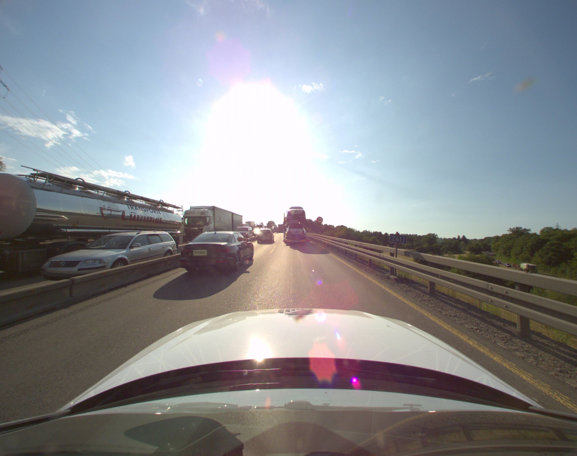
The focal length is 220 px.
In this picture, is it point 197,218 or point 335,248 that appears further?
point 197,218

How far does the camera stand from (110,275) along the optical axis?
560 centimetres

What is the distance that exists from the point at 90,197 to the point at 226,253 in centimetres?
819

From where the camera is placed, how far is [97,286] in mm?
5212

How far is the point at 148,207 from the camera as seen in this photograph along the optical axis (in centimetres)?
1402

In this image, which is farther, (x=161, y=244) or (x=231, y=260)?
(x=161, y=244)

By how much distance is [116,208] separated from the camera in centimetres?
1053

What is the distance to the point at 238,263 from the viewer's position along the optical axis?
345 inches

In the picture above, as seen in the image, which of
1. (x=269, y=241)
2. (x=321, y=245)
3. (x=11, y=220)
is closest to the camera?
(x=11, y=220)

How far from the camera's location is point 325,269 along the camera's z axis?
809 cm

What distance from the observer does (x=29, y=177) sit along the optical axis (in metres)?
7.75

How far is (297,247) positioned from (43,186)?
14.3 metres

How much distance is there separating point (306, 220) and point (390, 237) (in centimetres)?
1430

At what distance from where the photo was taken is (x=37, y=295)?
3.96 m

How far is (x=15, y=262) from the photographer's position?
268 inches

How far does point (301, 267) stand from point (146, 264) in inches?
207

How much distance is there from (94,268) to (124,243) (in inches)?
98.1

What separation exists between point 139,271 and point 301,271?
514 cm

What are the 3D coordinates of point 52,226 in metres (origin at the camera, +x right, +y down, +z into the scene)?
(-8.96, -0.01, 8.06)

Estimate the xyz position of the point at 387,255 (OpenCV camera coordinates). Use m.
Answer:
(2.93, 0.86, 6.63)

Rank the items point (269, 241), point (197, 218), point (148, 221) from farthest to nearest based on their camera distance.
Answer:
point (269, 241)
point (197, 218)
point (148, 221)

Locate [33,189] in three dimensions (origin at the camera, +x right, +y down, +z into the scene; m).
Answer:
(-8.74, -1.24, 7.28)
